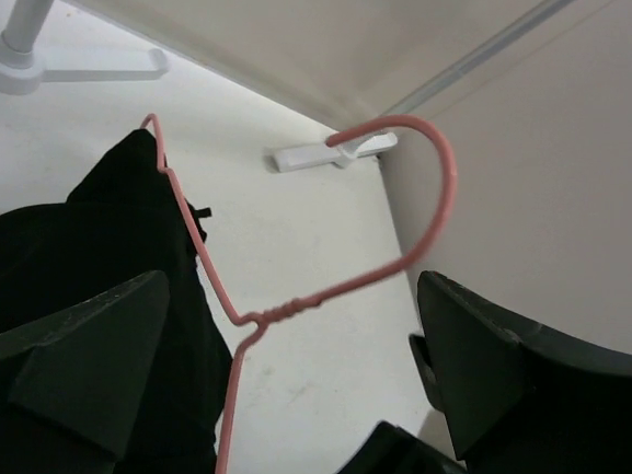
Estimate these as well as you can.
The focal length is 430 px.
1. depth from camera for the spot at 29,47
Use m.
~0.400 m
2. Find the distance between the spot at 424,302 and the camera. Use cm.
~14.4 cm
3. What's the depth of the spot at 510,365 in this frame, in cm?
~8.3 cm
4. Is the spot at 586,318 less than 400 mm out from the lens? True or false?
false
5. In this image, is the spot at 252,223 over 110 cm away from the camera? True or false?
false
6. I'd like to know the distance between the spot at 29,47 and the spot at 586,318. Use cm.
~76.5 cm
